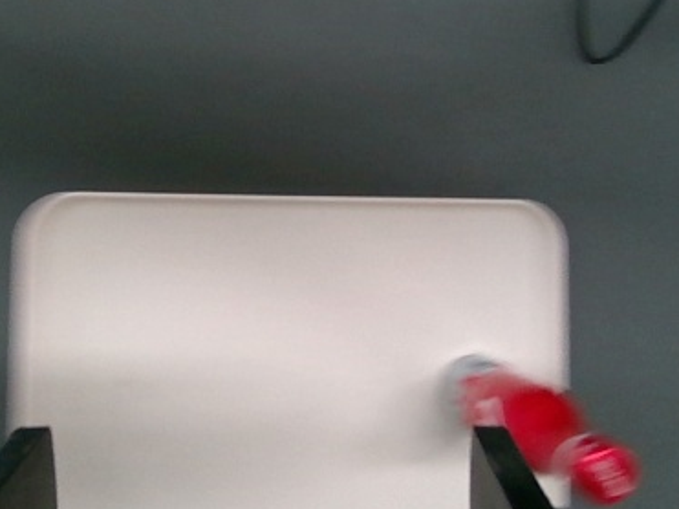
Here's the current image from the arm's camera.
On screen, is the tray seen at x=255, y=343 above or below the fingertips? above
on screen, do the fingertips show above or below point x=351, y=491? above
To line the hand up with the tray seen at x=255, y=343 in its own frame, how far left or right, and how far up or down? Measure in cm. left: 2.2 and down: 8.8
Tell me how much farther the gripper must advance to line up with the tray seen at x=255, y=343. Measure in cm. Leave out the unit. 31.9
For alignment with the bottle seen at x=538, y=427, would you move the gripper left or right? right
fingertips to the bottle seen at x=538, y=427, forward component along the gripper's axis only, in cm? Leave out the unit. 22.4
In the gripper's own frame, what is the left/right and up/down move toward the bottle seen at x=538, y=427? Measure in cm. right: 14.1 and down: 10.4
